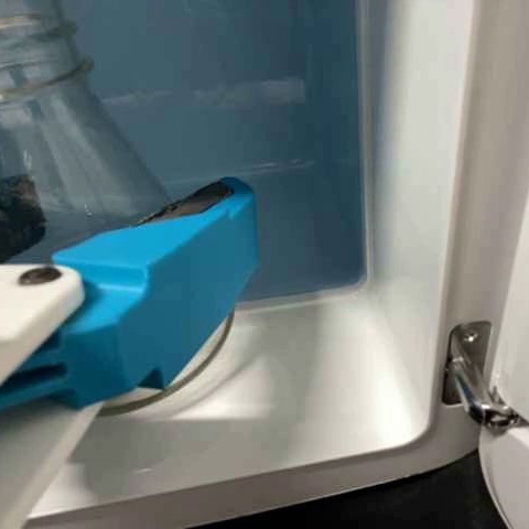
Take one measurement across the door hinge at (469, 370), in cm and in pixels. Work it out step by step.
True size ≈ 2.8 cm
Edges: (456, 327), (487, 427)
Apparent size = √((487 − 456)² + (427 − 327)²) = 105 px
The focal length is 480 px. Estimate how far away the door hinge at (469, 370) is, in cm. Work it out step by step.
Distance = focal length × true size / apparent size = 480 × 2.8 / 105 = 12.8 cm
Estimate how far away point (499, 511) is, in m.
0.16
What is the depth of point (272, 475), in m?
0.16
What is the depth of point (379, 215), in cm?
18.1
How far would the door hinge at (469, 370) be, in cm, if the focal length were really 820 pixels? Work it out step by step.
Distance = focal length × true size / apparent size = 820 × 2.8 / 105 = 21.9 cm
